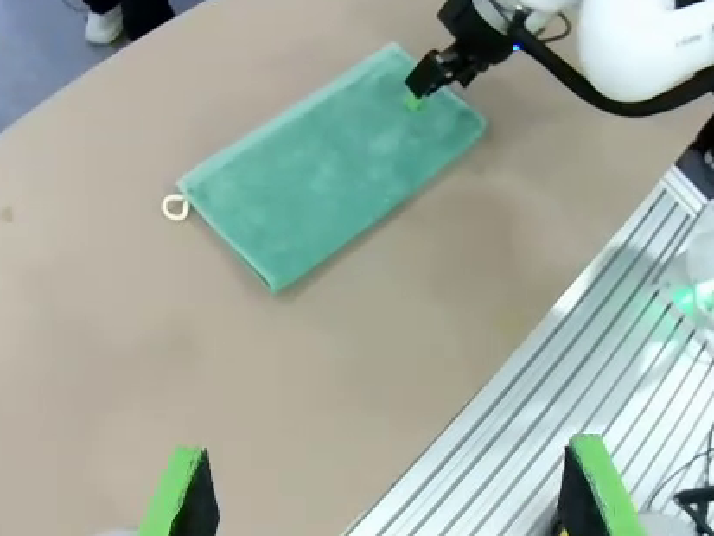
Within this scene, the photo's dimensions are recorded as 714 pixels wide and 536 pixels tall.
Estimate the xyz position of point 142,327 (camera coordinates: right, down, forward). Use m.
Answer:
(-0.221, 0.060, 0.619)

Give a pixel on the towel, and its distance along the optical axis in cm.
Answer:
[329, 163], 72.4 cm

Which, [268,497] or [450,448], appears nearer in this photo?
[268,497]

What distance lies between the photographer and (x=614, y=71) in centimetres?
50.2

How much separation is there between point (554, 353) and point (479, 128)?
328 millimetres

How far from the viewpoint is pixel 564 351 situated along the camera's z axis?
2.778 ft

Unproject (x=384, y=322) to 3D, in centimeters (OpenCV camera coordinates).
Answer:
(2.9, 5.8, 66.8)

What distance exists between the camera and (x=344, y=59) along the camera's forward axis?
0.785m

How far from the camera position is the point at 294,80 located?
75.9 cm

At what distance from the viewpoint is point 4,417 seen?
0.558 metres

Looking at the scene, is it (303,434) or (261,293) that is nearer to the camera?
(303,434)

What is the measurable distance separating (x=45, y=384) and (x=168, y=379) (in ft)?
0.429

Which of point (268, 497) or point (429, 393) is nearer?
point (268, 497)

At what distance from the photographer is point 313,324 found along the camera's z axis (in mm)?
653

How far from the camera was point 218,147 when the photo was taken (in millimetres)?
707

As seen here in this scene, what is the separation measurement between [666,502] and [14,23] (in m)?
2.162

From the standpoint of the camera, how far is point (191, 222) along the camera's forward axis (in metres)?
0.669

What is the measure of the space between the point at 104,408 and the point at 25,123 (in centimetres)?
36.0
